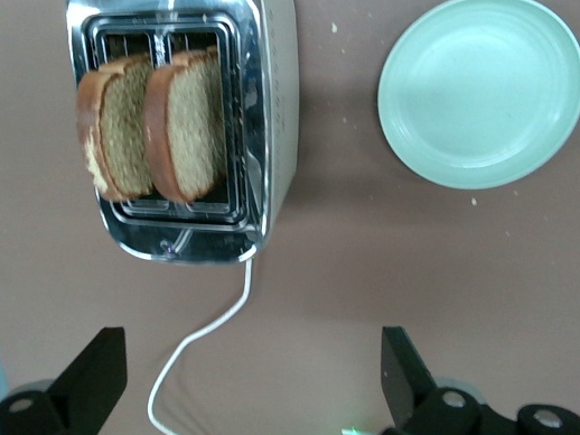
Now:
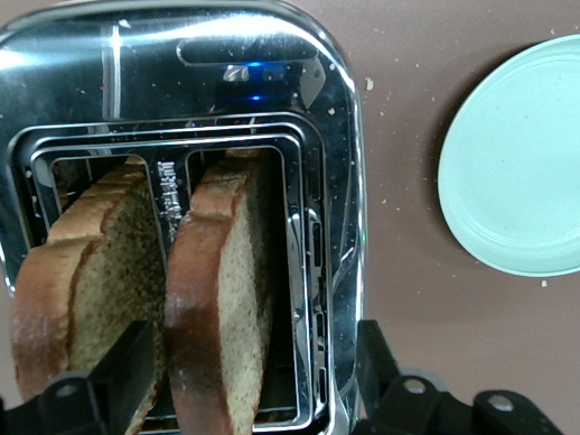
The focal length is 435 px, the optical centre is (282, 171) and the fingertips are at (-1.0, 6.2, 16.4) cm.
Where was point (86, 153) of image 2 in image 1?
[121, 30]
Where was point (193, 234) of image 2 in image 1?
[163, 68]
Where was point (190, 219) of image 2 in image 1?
[165, 63]
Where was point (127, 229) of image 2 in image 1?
[140, 79]
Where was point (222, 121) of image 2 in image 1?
[188, 15]
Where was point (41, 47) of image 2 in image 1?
out of view
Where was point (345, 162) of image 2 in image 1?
[250, 42]
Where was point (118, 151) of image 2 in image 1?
[136, 30]
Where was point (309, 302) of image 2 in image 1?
[233, 128]
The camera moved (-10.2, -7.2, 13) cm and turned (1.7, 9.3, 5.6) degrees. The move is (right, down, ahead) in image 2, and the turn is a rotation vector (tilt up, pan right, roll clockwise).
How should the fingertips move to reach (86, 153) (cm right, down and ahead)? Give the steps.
Same point in image 1: (121, 30)
Lens distortion: small
With the camera's turn undone = (121, 30) rotated by (-1.7, -9.3, -5.6) degrees = (23, 54)
Disparity in y = 54 − 153 = -99 px
Pixels from centre = 54 − 171 = -117 px
Depth = (focal length × move down − pixels from centre × move ahead) / disparity = (435 × (-7.2) − (-117) × 13) / (-99) = (-3132 − (-1521)) / (-99) = -1611 / (-99) = 16.3 cm
Right of the camera = (x − centre x) × depth / focal length = (86 − 282) × 16.3 / 435 = -7.3 cm
Down from the camera = (y − centre y) × depth / focal length = (153 − 171) × 16.3 / 435 = -0.7 cm
Offset = (right, down, depth) − fingertips = (-7.3, -0.7, 16.3) − (-1.0, 6.2, 16.4) = (-6.3, -6.9, -0.1) cm
Between the fingers? no
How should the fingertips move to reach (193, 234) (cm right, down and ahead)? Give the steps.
Same point in image 1: (163, 68)
Lens distortion: small
With the camera's turn undone = (163, 68) rotated by (-1.7, -9.3, -5.6) degrees = (74, 92)
Disparity in y = 92 − 234 = -142 px
Pixels from centre = 92 − 171 = -79 px
Depth = (focal length × move down − pixels from centre × move ahead) / disparity = (435 × (-7.2) − (-79) × 13) / (-142) = (-3132 − (-1027)) / (-142) = -2105 / (-142) = 14.8 cm
Right of the camera = (x − centre x) × depth / focal length = (193 − 282) × 14.8 / 435 = -3.0 cm
Down from the camera = (y − centre y) × depth / focal length = (234 − 171) × 14.8 / 435 = 2.1 cm
Offset = (right, down, depth) − fingertips = (-3.0, 2.1, 14.8) − (-1.0, 6.2, 16.4) = (-2.0, -4.1, -1.6) cm
Between the fingers? no
